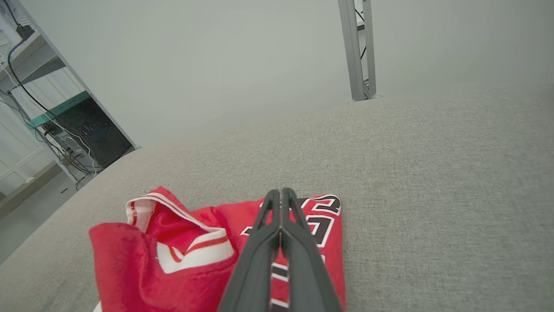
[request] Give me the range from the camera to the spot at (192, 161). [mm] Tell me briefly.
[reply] Roughly 377 millimeters.
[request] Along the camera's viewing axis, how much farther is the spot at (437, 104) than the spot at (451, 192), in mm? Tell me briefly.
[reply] by 116 millimeters
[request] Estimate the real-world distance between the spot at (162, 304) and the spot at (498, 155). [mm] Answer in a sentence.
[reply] It comes to 273 millimeters.
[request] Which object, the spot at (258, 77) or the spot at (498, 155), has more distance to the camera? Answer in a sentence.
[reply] My answer is the spot at (258, 77).
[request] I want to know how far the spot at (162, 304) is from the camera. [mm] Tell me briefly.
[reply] Around 108 millimeters.
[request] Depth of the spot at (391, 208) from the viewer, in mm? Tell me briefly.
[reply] Roughly 173 millimeters from the viewpoint.
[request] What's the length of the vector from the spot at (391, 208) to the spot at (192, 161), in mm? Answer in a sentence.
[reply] That's roughly 314 millimeters.
